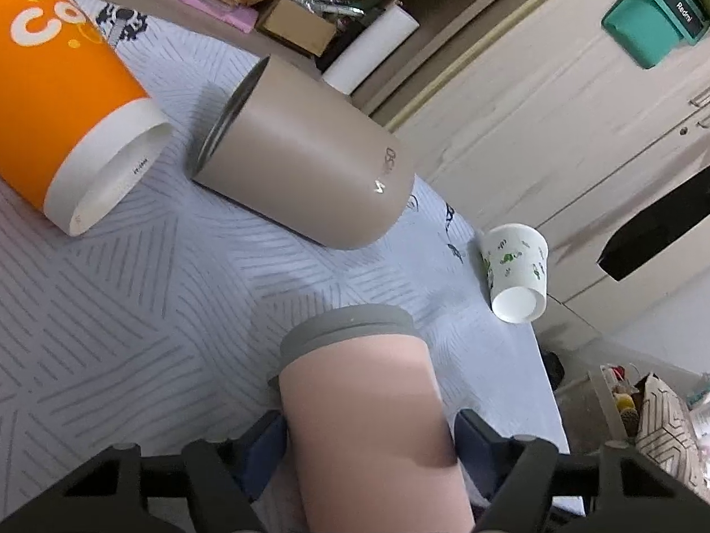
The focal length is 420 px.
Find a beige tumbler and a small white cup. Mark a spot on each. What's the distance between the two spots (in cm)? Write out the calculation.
Beige tumbler: at (369, 432), depth ≈ 12.5 cm
Small white cup: at (513, 251), depth ≈ 37.5 cm
Offset across the image ≈ 16.8 cm
Depth offset = 37.5 − 12.5 = 25.0 cm
Straight-line distance = √(offset across the image² + depth offset²) = √(16.8² + 25.0²) = 30.1 cm
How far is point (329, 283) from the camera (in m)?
0.23
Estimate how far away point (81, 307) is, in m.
0.13
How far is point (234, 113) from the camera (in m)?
0.17
